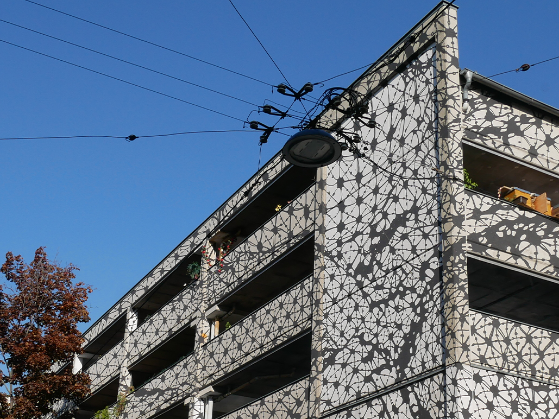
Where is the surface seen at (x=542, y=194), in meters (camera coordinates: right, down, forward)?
(6.01, -0.34, 17.84)

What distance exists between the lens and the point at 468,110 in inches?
682

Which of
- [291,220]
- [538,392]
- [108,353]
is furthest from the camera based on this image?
[108,353]

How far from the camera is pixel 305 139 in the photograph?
1156cm

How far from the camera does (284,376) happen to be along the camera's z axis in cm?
2252

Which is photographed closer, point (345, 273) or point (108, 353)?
point (345, 273)

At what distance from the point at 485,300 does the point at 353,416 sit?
4.78 m

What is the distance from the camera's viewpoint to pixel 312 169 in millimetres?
22199

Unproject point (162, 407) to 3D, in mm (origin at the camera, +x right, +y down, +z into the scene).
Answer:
(-3884, 6572, 25911)

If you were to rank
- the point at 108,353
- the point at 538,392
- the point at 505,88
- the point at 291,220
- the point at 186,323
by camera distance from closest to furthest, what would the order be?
the point at 538,392 < the point at 505,88 < the point at 291,220 < the point at 186,323 < the point at 108,353

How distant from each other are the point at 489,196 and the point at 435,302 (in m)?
2.74

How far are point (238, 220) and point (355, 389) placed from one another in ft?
33.8

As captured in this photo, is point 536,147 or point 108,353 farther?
point 108,353

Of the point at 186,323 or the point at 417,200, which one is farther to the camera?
the point at 186,323

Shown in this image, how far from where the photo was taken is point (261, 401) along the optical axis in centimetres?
2041

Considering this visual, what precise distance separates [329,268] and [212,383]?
258 inches

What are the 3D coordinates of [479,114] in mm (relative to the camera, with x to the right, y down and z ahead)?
(4481, -2137, 17508)

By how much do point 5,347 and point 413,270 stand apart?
16863 millimetres

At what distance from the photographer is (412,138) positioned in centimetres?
1755

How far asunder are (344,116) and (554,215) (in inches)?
232

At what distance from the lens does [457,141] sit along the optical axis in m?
16.5

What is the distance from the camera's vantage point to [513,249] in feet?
54.4

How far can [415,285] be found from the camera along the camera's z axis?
16048mm
